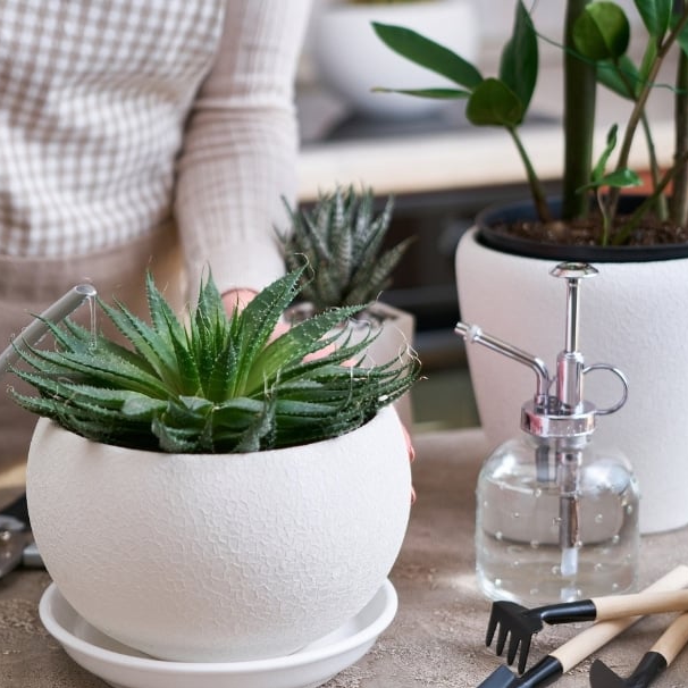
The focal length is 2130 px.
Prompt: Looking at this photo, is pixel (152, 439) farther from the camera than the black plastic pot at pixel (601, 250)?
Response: no

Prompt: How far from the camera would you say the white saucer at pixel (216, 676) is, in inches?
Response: about 43.6 inches

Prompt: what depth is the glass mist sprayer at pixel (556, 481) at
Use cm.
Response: about 126.2 centimetres

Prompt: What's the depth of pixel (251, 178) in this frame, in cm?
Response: about 163.4 centimetres

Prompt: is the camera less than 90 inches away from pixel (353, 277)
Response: yes

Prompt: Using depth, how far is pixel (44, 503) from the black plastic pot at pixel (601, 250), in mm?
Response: about 414 millimetres

